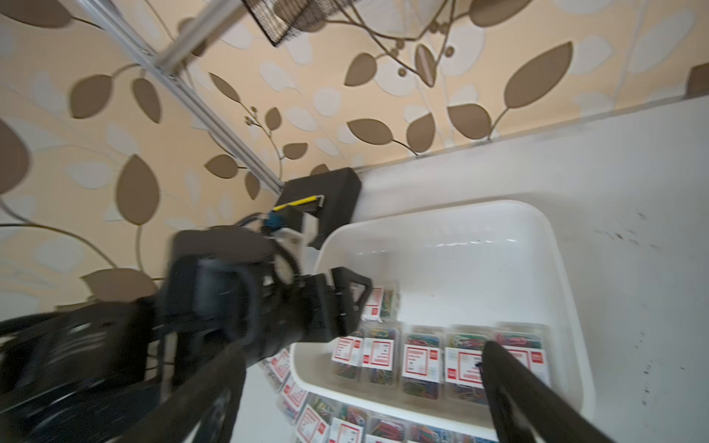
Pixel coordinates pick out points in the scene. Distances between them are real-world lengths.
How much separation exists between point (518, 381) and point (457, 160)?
0.49 meters

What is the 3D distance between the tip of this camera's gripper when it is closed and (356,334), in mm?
329

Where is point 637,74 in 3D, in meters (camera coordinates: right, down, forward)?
(0.431, -0.207, 0.384)

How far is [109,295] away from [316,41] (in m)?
0.65

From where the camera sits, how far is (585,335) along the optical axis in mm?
273

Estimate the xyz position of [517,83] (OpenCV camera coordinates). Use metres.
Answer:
(0.278, -0.221, 0.440)

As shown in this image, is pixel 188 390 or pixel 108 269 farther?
pixel 108 269

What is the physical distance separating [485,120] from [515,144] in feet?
0.26

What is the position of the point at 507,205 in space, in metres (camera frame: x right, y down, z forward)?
(0.194, -0.014, 0.328)

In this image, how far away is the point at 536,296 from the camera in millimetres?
314

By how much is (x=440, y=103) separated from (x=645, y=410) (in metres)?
0.48

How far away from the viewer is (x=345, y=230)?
44.7 cm

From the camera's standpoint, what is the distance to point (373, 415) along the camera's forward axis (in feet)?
1.04

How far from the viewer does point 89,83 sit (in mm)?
507

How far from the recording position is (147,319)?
0.19 meters

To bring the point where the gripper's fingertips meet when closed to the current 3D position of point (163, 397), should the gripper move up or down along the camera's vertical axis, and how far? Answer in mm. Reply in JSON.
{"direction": "down", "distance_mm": 66}

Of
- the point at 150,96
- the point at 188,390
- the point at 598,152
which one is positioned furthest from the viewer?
the point at 150,96

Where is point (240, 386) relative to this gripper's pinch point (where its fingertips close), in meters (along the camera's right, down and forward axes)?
(-0.047, 0.011, 0.001)

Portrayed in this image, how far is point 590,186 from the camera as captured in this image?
35.8 centimetres

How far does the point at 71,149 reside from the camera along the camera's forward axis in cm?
47.8

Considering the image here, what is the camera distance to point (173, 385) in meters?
0.18

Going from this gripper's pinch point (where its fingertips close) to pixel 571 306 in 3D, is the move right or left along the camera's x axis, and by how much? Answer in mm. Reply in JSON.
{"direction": "right", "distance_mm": 206}

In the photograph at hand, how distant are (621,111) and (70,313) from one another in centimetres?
71.2

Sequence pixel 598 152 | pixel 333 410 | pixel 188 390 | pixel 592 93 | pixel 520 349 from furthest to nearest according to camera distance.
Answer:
pixel 592 93
pixel 598 152
pixel 333 410
pixel 520 349
pixel 188 390

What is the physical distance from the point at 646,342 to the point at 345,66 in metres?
0.56

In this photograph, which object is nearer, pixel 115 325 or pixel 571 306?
pixel 115 325
